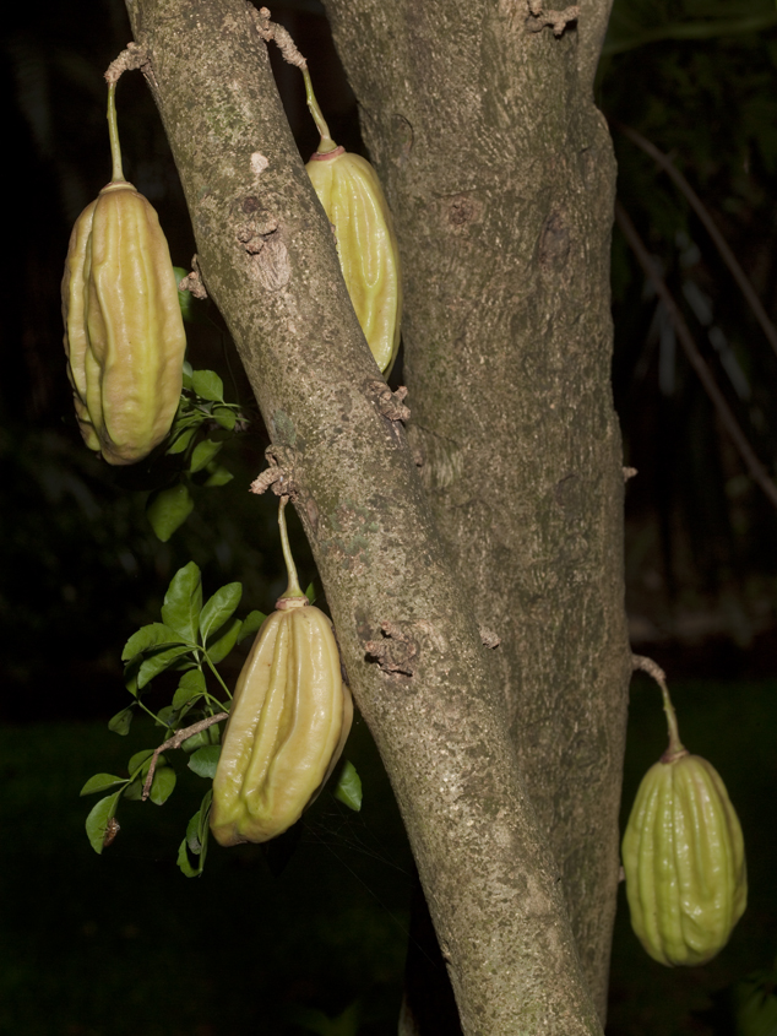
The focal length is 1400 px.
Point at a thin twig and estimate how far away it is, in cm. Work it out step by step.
Pixel: (178, 744)
Opposite edges: (141, 795), (228, 712)
Size in pixels = sqrt((228 - 141)**2 + (795 - 712)**2) = 120 px
Physical size ~ 5.9 cm
Distance = focal length * physical size / size in pixels = 1400 * 5.9 / 120 = 68.8 cm
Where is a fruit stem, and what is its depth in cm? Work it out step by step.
Pixel: (288, 554)
Opposite edges: (281, 497), (294, 596)
Size in pixels = sqrt((294 - 281)**2 + (596 - 497)**2) = 100 px
Physical size ~ 4.6 cm
Distance = focal length * physical size / size in pixels = 1400 * 4.6 / 100 = 64.4 cm
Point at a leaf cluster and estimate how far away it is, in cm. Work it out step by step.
Pixel: (191, 699)
Opposite edges: (101, 851), (199, 569)
Size in pixels = sqrt((199 - 101)**2 + (851 - 569)**2) = 299 px
Physical size ~ 16.5 cm
Distance = focal length * physical size / size in pixels = 1400 * 16.5 / 299 = 77.3 cm
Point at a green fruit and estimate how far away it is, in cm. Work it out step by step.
Pixel: (121, 323)
Opposite edges: (110, 91), (129, 462)
Size in pixels = sqrt((129 - 110)**2 + (462 - 91)**2) = 371 px
Physical size ~ 17.9 cm
Distance = focal length * physical size / size in pixels = 1400 * 17.9 / 371 = 67.5 cm
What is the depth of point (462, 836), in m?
0.57
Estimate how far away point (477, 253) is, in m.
0.71
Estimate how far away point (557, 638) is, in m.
0.74
